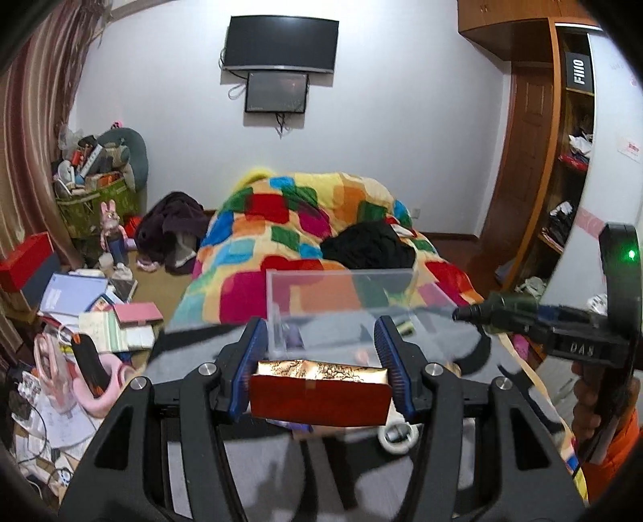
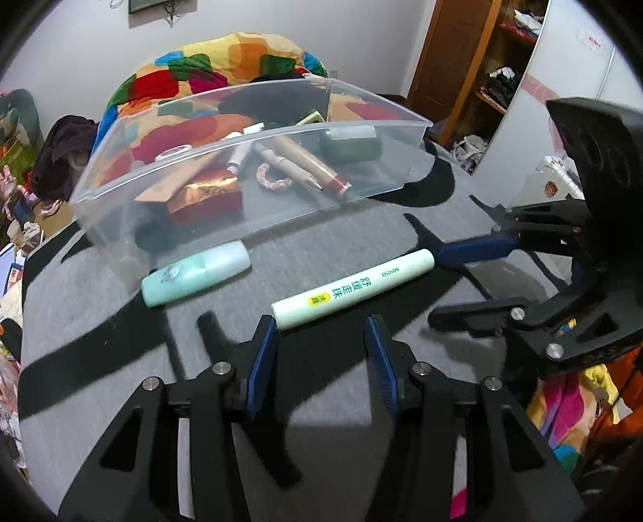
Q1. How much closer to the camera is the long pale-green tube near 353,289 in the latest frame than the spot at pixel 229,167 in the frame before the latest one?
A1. 1.434 m

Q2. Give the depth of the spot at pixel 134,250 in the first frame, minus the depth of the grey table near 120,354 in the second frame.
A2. 0.819 m

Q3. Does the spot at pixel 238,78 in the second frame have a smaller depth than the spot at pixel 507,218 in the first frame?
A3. yes

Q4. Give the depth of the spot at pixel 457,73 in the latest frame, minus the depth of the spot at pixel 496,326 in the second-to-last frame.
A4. 1.189 m

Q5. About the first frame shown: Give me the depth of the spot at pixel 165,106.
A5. 1.201 m

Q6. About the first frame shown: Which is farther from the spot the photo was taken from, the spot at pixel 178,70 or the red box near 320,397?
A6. the spot at pixel 178,70

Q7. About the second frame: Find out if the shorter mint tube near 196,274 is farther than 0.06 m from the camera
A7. yes

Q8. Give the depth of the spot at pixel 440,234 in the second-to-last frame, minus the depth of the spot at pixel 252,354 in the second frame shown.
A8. 2.147 m

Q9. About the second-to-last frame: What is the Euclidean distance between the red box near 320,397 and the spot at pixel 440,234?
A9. 2.461 m

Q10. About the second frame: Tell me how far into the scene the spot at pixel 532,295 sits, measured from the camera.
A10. 0.160 m

